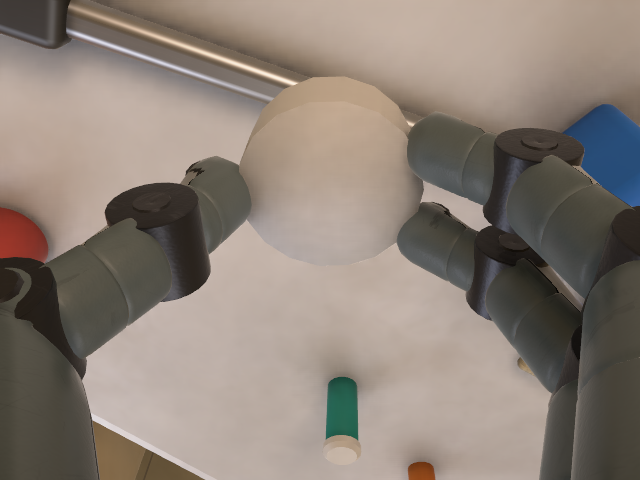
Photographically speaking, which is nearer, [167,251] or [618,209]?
[618,209]

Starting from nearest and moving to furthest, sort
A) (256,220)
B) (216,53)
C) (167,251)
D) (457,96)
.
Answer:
(167,251)
(256,220)
(216,53)
(457,96)

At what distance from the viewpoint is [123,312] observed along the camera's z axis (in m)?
0.094

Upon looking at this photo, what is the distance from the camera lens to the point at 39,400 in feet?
0.216

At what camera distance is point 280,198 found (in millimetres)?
119

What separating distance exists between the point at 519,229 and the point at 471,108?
0.237 meters

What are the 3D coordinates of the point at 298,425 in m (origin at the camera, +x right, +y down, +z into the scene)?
(-0.020, 0.173, 0.490)

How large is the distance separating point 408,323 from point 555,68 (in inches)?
8.23

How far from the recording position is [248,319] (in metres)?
0.417

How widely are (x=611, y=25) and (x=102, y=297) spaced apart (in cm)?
30.2

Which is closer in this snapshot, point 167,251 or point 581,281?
point 581,281

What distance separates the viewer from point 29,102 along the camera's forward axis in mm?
322

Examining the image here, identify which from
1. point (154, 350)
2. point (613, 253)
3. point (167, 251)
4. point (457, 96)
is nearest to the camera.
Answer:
point (613, 253)

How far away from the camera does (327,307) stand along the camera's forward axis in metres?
0.406

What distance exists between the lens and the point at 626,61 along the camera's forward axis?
29.4 cm

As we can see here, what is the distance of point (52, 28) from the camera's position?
10.74 inches

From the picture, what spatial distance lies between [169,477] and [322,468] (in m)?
1.141

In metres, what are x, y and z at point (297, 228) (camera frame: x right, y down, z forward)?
(-0.005, -0.003, 0.123)

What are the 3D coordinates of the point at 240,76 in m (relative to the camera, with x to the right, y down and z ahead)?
(-0.044, -0.090, 0.290)

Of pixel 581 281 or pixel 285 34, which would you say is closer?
pixel 581 281

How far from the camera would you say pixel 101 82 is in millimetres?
313

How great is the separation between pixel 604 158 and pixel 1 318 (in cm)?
28.0

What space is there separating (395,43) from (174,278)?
23.3 centimetres
